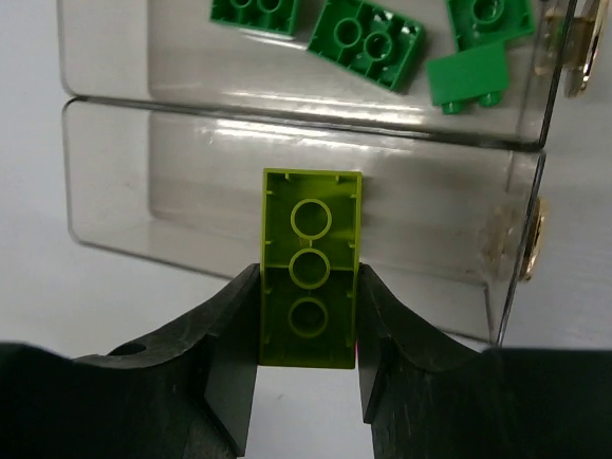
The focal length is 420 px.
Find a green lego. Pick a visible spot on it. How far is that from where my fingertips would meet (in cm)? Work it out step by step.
Where the fingertips would meet: at (308, 274), depth ≈ 14.9 cm
Green lego: at (312, 207), depth ≈ 13.4 cm
Ahead = object depth - fingertip depth = 13.4 - 14.9 = -1.5 cm
Right of the fingertips ≈ 0.2 cm
Down from the fingertips ≈ -2.3 cm
Distance = √(ahead² + right² + down²) = √((-1.5)² + 0.2² + (-2.3)²) = 2.8 cm
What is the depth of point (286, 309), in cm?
13.4
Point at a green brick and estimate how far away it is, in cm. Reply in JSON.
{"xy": [488, 1], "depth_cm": 17.5}
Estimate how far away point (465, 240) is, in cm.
22.0
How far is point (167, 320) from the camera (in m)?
0.298
